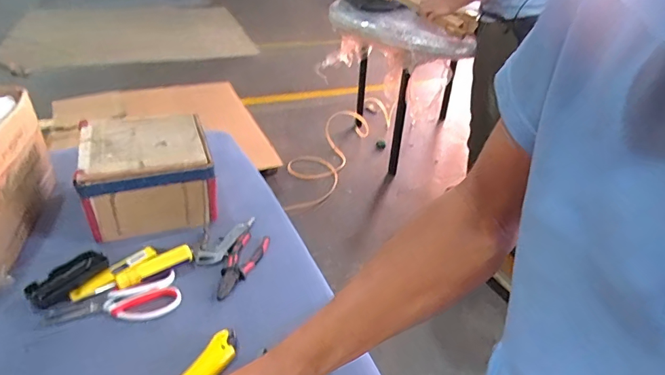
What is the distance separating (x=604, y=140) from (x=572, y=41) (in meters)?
0.067

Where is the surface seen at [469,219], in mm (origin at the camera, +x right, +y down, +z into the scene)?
(119, 28, 381)

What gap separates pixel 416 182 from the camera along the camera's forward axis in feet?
7.904

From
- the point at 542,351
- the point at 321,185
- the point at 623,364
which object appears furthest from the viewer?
the point at 321,185

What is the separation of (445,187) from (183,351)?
2.063 m

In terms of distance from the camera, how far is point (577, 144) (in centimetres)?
24.2

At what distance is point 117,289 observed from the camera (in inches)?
25.67

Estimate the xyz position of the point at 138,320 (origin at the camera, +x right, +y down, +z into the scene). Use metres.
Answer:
(-0.275, 0.188, 0.619)

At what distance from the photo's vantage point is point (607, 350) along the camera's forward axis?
8.92 inches

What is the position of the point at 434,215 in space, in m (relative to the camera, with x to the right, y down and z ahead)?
(0.091, 0.025, 0.389)

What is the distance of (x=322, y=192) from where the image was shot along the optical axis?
2.251 metres

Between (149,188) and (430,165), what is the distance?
1983 millimetres

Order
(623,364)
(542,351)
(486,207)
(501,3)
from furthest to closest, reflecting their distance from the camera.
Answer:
(501,3), (486,207), (542,351), (623,364)

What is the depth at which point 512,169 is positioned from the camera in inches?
15.10

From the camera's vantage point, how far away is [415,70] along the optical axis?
1.955m

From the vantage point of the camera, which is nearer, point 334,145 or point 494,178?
point 494,178

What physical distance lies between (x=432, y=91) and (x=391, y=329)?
6.183 feet

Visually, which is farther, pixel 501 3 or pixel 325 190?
pixel 325 190

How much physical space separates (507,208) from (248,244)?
0.493 m

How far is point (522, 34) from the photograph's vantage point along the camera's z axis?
177.2 cm

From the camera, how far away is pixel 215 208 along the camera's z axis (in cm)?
80.5

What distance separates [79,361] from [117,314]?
74 mm

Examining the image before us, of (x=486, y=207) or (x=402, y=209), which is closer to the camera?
(x=486, y=207)
